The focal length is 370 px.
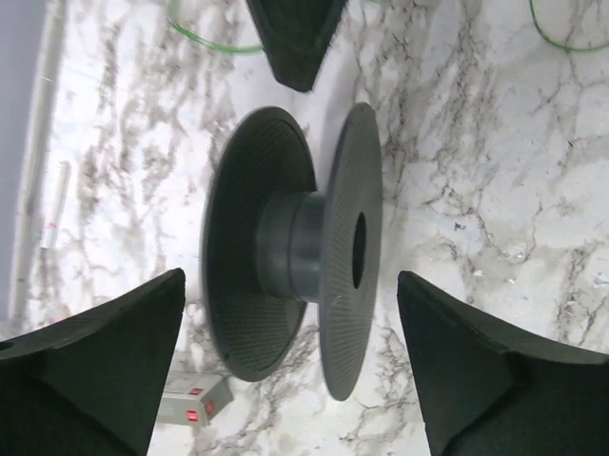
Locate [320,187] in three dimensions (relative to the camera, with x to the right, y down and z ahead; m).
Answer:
(0.012, -0.045, 0.372)

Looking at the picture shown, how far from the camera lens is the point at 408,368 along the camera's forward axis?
375 mm

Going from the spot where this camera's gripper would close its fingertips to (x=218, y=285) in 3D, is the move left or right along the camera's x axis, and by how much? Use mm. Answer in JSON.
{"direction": "left", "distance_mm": 42}

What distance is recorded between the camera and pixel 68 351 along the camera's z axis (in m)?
0.075

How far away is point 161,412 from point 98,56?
1.370ft

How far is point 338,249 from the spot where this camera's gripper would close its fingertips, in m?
0.046

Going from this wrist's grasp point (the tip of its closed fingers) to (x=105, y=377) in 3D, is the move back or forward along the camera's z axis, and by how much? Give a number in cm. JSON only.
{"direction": "back", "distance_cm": 6.1}

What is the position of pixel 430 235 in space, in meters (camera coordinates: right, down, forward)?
(0.114, 0.002, 0.345)

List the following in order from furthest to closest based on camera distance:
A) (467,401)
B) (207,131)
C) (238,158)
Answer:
(207,131), (238,158), (467,401)

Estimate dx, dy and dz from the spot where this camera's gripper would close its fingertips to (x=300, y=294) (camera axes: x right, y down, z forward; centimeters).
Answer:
(0.2, 2.3, 10.5)

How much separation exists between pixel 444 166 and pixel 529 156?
0.067m

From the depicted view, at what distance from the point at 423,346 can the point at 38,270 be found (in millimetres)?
590

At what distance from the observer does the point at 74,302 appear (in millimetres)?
513

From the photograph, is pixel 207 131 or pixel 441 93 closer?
pixel 441 93

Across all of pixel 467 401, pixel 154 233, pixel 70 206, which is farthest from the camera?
pixel 70 206

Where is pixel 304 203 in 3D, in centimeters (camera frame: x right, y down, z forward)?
(-0.2, -1.9, 25.3)

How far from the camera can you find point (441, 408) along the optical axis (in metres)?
0.100

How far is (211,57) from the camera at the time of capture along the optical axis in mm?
384

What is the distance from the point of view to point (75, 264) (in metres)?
0.500

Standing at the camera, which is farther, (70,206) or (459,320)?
(70,206)

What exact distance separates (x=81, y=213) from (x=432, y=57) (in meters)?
0.451

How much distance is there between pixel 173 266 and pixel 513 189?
36.9cm

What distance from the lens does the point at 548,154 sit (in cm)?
30.4

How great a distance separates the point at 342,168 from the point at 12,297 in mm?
609

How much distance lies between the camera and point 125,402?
9.8 cm

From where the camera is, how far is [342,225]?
0.191 meters

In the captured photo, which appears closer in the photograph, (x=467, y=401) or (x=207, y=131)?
(x=467, y=401)
